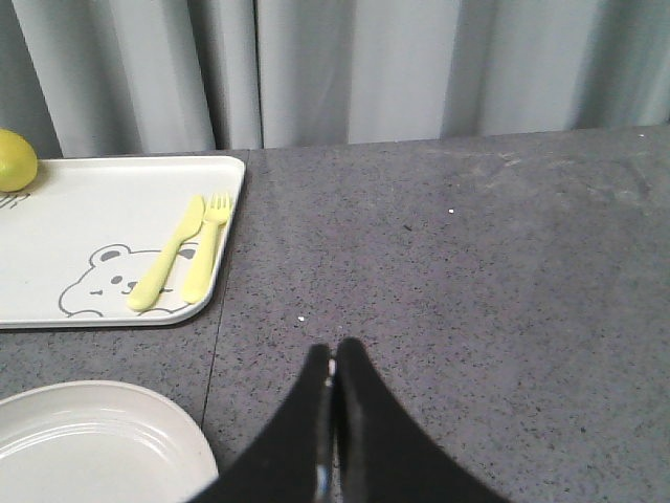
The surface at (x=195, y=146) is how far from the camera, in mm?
Approx. 651 millimetres

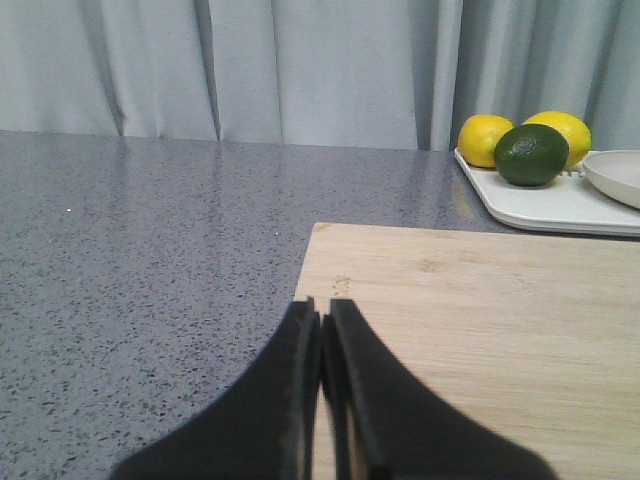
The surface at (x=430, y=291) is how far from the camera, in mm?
Approx. 289 millimetres

